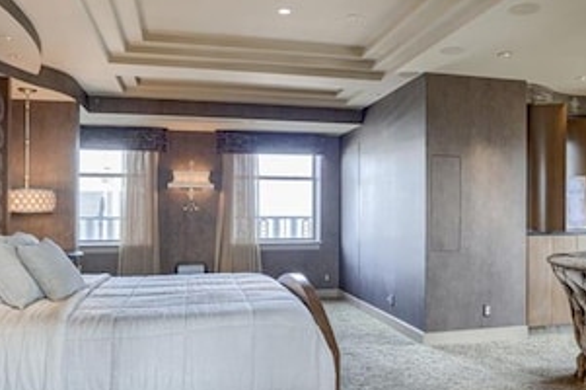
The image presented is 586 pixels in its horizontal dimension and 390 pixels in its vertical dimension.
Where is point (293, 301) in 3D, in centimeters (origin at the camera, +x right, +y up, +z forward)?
(1, -71, 335)

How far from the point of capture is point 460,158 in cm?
538

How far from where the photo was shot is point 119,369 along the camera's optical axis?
2814 millimetres

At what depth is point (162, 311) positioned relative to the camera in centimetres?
311

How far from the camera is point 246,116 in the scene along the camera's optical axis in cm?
711

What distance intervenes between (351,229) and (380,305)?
64.1 inches

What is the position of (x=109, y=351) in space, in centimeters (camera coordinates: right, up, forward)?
(-97, -85, 281)

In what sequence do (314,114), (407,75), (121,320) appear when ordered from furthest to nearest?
(314,114) → (407,75) → (121,320)

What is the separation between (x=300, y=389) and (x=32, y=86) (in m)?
4.29

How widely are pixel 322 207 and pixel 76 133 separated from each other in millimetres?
3860

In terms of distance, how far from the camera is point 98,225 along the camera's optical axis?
8037 millimetres

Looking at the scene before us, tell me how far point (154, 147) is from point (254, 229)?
6.25ft

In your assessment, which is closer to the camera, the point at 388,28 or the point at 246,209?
the point at 388,28

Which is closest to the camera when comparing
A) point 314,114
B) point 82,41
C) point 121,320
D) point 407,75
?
point 121,320

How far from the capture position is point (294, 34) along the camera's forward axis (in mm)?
5047

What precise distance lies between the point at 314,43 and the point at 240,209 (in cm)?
341

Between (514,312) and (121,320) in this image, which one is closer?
(121,320)

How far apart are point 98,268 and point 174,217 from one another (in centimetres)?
132

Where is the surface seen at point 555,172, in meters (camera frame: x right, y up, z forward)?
(3.16, 0.26, 5.92)

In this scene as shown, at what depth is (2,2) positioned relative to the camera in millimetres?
3701

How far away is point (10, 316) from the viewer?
290 centimetres

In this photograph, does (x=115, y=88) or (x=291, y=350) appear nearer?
(x=291, y=350)

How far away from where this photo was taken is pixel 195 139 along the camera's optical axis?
26.8 ft
